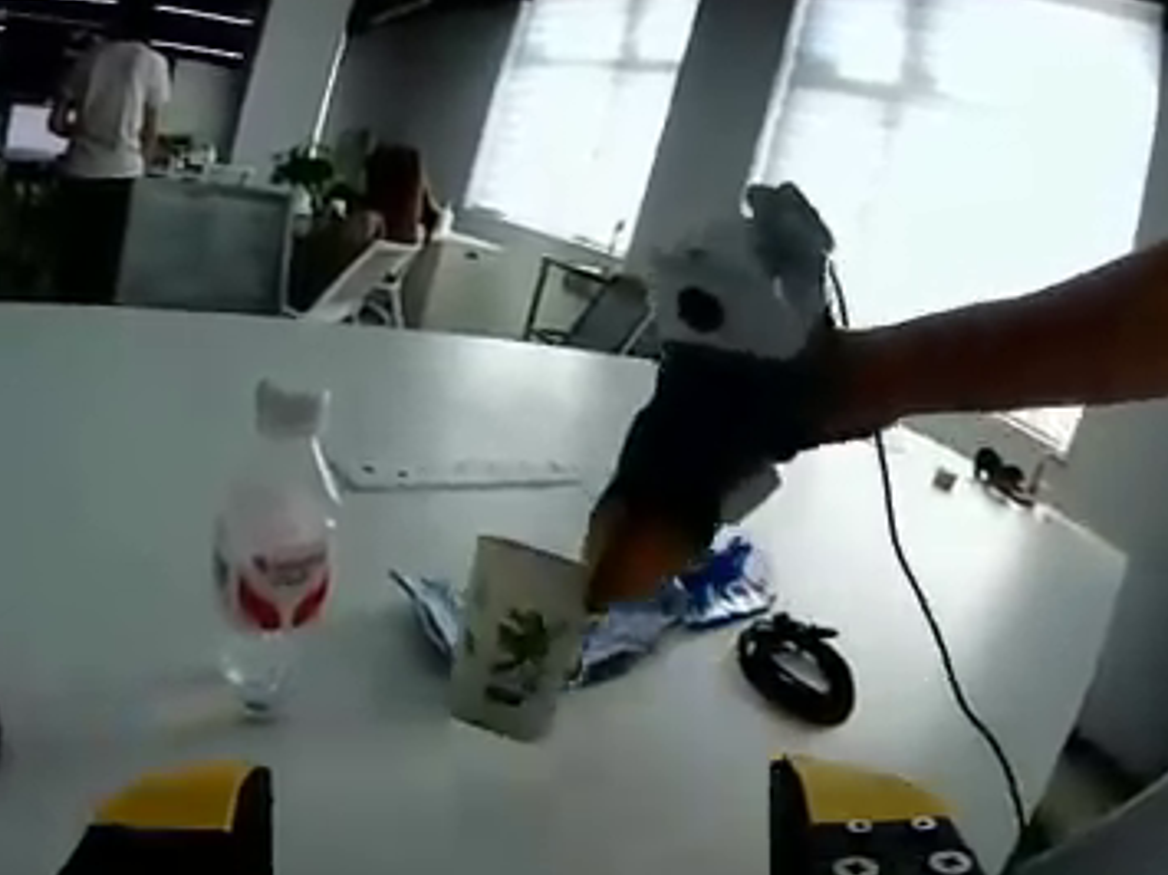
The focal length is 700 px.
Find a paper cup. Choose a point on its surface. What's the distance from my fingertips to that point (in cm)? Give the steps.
Where the fingertips would meet: at (508, 734), depth ≈ 12.4 cm
Paper cup: at (521, 643), depth ≈ 29.6 cm
Ahead = object depth - fingertip depth = 29.6 - 12.4 = 17.2 cm
Right of the fingertips ≈ 0.2 cm
Down from the fingertips ≈ 2.7 cm
Straight-line distance = sqrt(ahead^2 + right^2 + down^2) = sqrt(17.2^2 + 0.2^2 + 2.7^2) = 17.4 cm
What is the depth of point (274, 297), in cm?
170.3
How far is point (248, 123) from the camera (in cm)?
492.5
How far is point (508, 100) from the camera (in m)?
4.297
